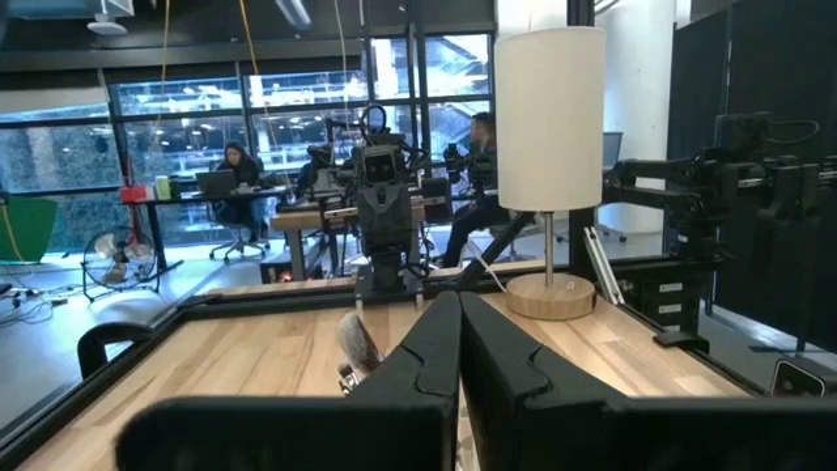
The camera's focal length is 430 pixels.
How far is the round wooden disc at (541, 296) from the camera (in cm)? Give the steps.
Actual size: about 13.7 cm
Opposite edges: (506, 296), (594, 296)
Size in the image = 594 - 506 = 88 px
Depth = focal length * actual size / size in the image = 430 * 13.7 / 88 = 66.9 cm
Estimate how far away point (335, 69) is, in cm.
439.2
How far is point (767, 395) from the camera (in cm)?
42.9
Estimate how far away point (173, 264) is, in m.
4.288
